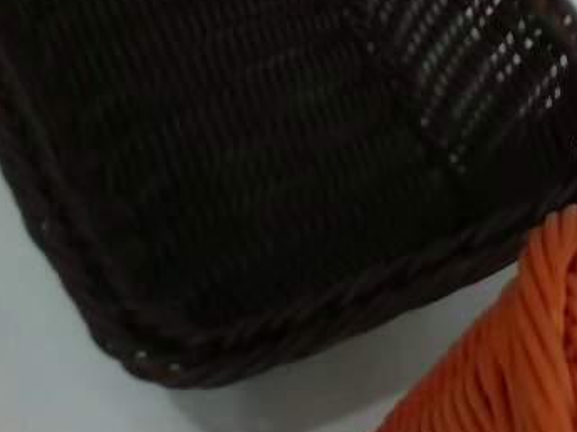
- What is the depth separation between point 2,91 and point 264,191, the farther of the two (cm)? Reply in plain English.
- About 10.4 cm further away.
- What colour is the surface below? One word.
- White
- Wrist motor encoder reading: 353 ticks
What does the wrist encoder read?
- The wrist motor encoder reads 353 ticks.
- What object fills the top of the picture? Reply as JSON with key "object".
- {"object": "dark brown woven basket"}
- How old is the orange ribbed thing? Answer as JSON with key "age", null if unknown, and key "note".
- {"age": null, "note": "The photo can't show its age."}
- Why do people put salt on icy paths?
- Salt lowers the freezing point of water, which helps the ice melt.
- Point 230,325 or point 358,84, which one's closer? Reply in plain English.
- It's point 230,325.
